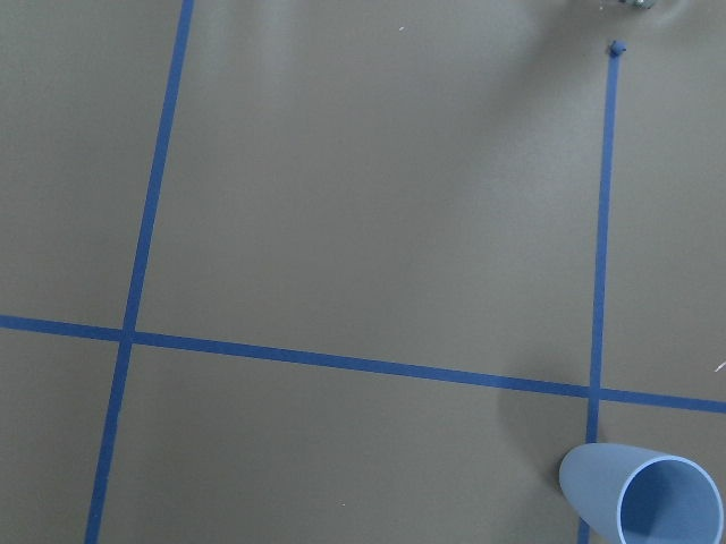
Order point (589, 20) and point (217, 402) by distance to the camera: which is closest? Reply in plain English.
point (217, 402)
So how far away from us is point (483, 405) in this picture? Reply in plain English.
Looks like 45.3 centimetres.
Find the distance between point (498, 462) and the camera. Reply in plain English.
It's 44.9 centimetres away.
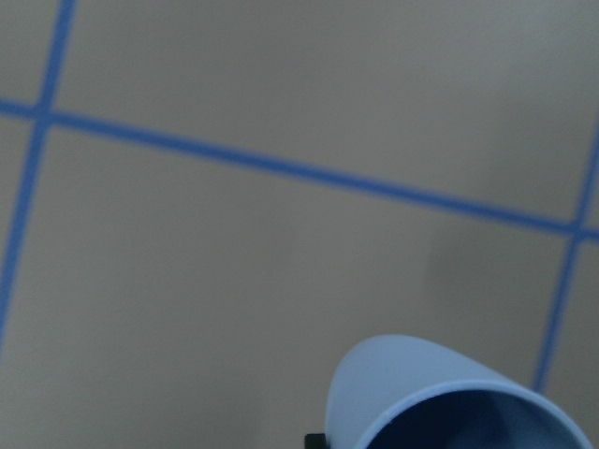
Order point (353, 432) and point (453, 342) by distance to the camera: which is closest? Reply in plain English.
point (353, 432)
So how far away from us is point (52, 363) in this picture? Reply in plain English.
Looks like 30.8 centimetres.
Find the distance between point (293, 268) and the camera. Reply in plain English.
It's 32.2 centimetres away.
